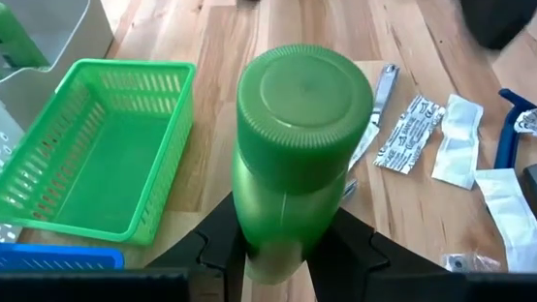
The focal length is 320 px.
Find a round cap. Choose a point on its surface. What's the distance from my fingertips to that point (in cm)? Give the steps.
Where the fingertips would meet: at (275, 211), depth ≈ 11.0 cm
Round cap: at (305, 96), depth ≈ 4.8 cm
Ahead = object depth − fingertip depth = 4.8 − 11.0 = -6.2 cm
Right of the fingertips ≈ -0.1 cm
Down from the fingertips ≈ -2.8 cm
Distance = √(ahead² + right² + down²) = √((-6.2)² + (-0.1)² + (-2.8)²) = 6.8 cm
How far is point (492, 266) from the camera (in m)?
0.201
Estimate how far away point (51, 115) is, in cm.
25.2
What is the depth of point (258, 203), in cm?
6.0
